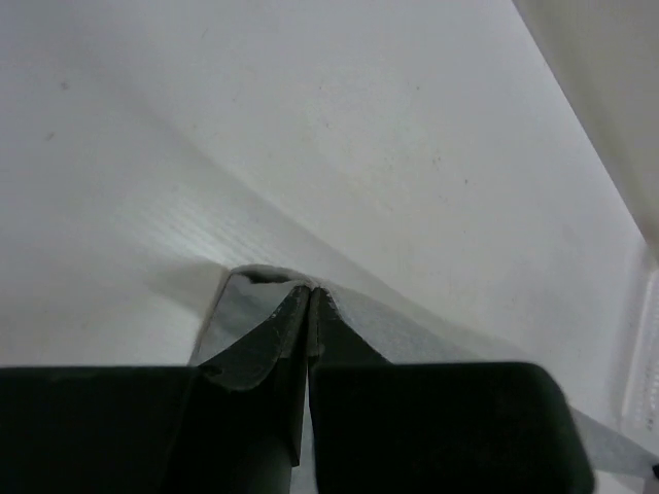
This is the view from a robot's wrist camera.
Operator: How far off is the spot at pixel x=560, y=43 from whoever took this picture, in mm? Digits only.
Robot: 442
Operator: Is the spot at pixel x=197, y=114 located more distant from the camera compared to the spot at pixel x=598, y=321? (yes/no)
Robot: no
Operator: How far back from the lens is the spot at pixel x=351, y=20, in mm? Digits only.
Robot: 274
Operator: Compute the norm of the vector from the spot at pixel x=197, y=114 to the spot at pixel x=314, y=267. Answer in mm. Digits only.
Robot: 113
Operator: The spot at pixel x=383, y=39 or the spot at pixel x=54, y=37, farther from camera?
Robot: spot at pixel x=383, y=39
Operator: From this vantage point, how far off is the spot at pixel x=314, y=267, in mm? Digits only.
Robot: 259
